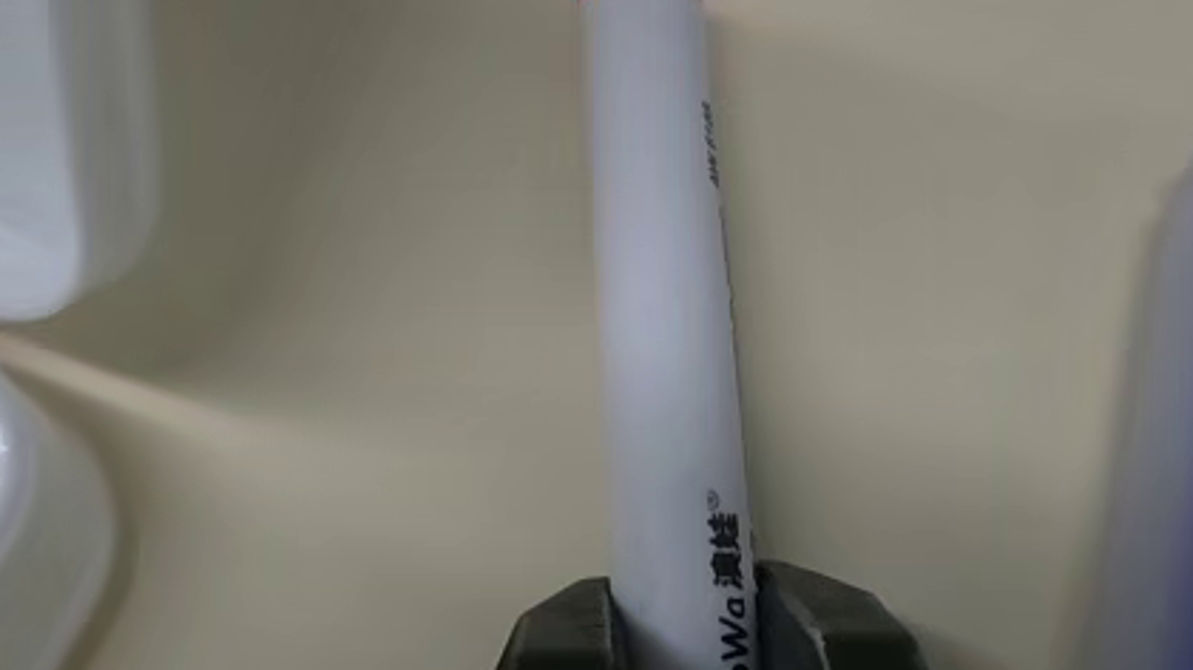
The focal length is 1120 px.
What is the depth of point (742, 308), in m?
0.12
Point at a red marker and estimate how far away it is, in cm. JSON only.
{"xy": [685, 591], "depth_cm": 9.1}
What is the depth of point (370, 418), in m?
0.12
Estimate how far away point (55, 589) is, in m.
0.11
